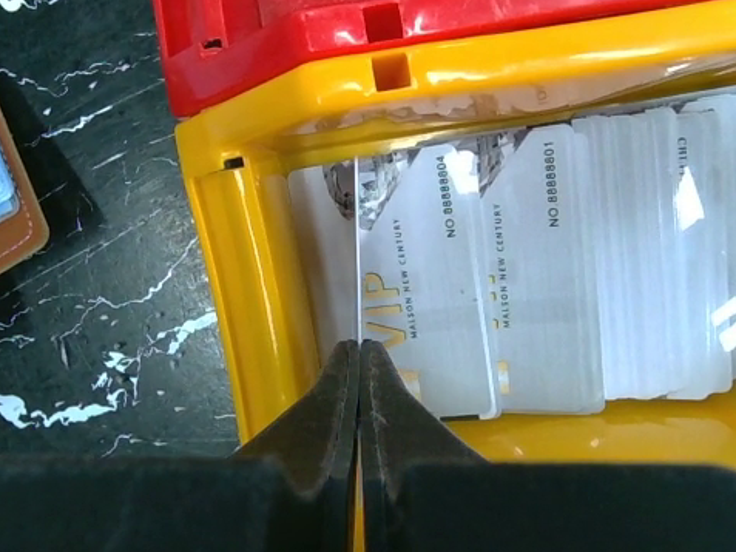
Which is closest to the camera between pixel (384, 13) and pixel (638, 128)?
pixel (384, 13)
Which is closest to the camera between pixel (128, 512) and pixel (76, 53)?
pixel (128, 512)
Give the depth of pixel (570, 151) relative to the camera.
approximately 17.6 centimetres
